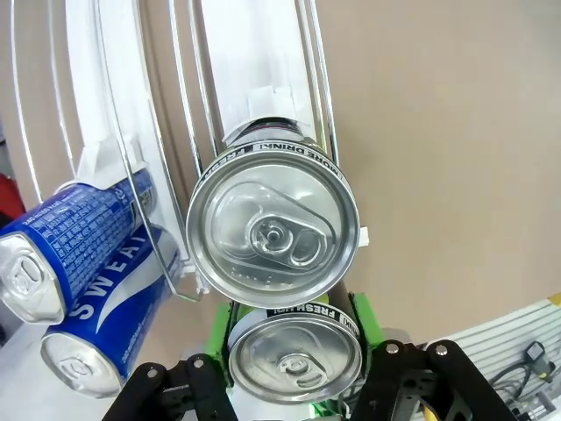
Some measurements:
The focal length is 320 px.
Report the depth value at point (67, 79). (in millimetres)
That's 196 millimetres.

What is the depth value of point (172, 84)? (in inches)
Point (172, 84) sits about 8.1 inches away.

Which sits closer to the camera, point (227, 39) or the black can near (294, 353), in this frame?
The black can near (294, 353) is nearer the lens.

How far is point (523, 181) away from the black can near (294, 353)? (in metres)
Around 0.277 metres, point to point.

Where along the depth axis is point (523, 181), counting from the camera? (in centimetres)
24.6 centimetres or so.

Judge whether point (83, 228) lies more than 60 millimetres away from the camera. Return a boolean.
True

